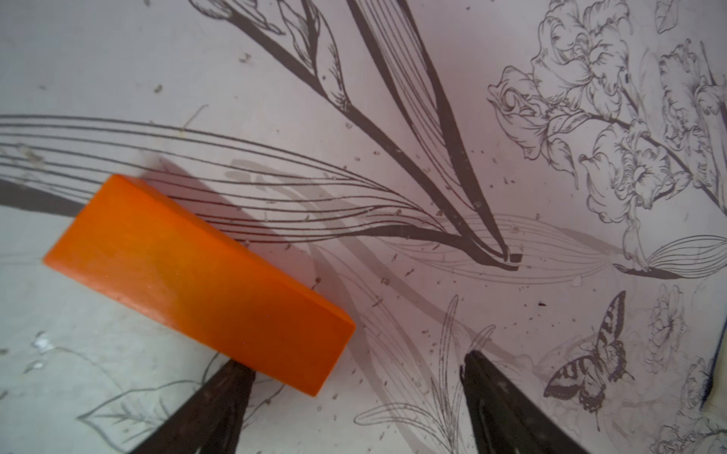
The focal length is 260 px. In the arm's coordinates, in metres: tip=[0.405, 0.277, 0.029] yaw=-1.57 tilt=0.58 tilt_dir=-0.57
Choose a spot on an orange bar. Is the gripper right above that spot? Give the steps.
Orange bar: pixel (134, 248)
Going straight down, the gripper lands at: (346, 347)
Offset right in the picture ≈ -0.069 m
Offset up in the picture ≈ 0.043 m
Picture right, in the arm's axes = (cos(yaw), sin(yaw)) = (cos(-1.57), sin(-1.57)) = (0.001, -1.000)
Picture up, in the arm's axes = (-sin(yaw), cos(yaw)) = (1.000, 0.001)
Move = offset right × picture right + offset up × picture up = -0.069 × (0.001, -1.000) + 0.043 × (1.000, 0.001) = (0.043, 0.069) m
Target = tip + move = (0.405, 0.277) + (0.043, 0.069) = (0.448, 0.346) m
Length of the move = √(0.043² + 0.069²) = 0.081 m
Lined up (within 0.02 m)? 0.081 ≥ 0.02, so no
